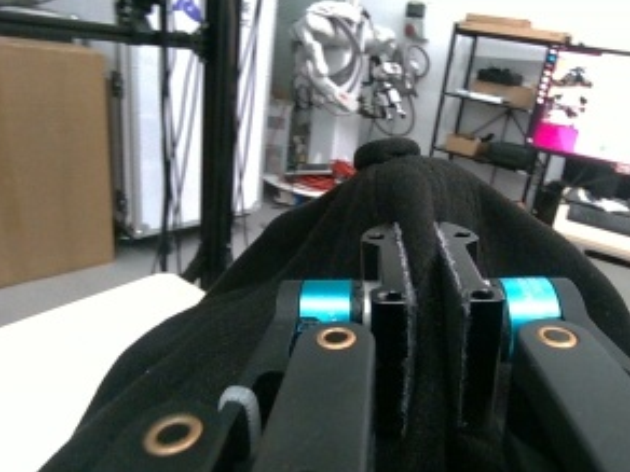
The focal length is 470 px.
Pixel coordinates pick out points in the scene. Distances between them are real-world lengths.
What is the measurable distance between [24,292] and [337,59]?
2004 millimetres

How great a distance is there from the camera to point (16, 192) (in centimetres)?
174.9

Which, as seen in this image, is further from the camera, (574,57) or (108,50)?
(108,50)

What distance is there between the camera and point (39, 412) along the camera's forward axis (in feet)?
1.766

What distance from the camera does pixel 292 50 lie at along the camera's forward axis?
9.311 ft

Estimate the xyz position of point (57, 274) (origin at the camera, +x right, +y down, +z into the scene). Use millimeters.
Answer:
(-1004, 153, 1957)

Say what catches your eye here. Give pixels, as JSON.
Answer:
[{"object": "hat", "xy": [428, 195]}]

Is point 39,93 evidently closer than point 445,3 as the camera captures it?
Yes

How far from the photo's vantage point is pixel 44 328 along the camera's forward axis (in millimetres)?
677

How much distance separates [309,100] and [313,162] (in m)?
0.417

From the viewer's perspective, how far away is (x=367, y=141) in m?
3.486

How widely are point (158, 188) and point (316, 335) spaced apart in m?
2.100

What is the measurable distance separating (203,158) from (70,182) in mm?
675

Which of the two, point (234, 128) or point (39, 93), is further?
point (39, 93)

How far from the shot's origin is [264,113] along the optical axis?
242.2cm

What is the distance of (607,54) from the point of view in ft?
4.622

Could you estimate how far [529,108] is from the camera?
2.845 metres

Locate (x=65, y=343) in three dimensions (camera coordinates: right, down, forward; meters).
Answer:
(-0.323, 0.142, 0.651)
